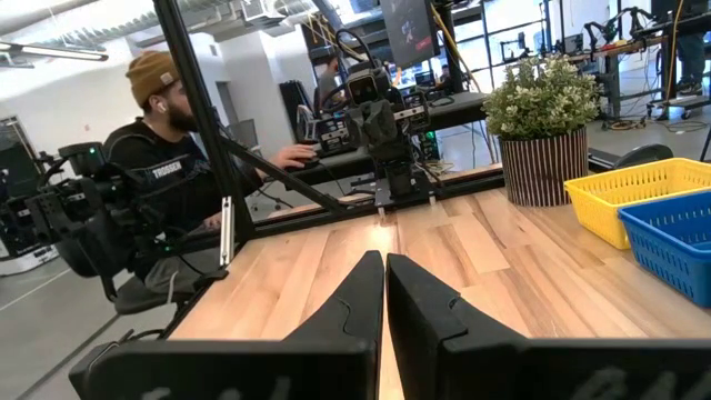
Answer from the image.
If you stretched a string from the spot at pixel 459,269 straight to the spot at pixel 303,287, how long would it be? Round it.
~9 inches
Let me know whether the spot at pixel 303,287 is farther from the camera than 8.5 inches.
yes
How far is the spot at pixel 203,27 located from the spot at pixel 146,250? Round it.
Approximately 164 inches.
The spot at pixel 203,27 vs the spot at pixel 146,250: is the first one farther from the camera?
yes
